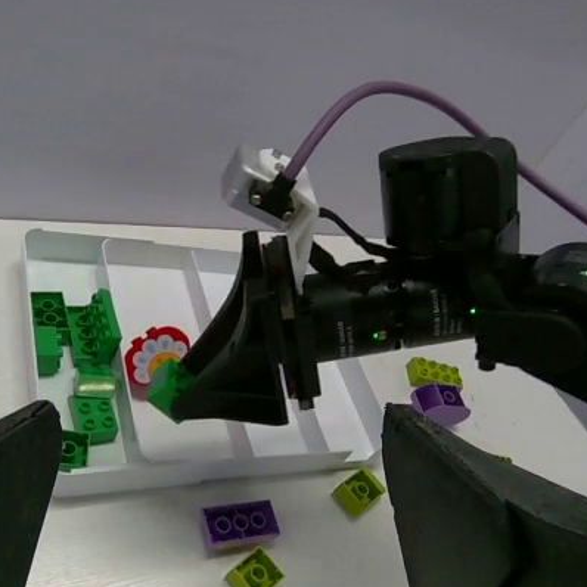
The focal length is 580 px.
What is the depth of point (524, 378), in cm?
79.0
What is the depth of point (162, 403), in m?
0.401
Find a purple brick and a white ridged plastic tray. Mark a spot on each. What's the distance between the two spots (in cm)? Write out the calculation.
Purple brick: pixel (242, 522), depth ≈ 48.2 cm
White ridged plastic tray: pixel (164, 285), depth ≈ 64.0 cm
Difference in the image plane ≈ 23.2 cm
Depth difference = 64.0 − 48.2 = 15.8 cm
Total distance = √(difference in the image plane² + depth difference²) = √(23.2² + 15.8²) = 28.1 cm
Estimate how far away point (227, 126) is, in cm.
62.7
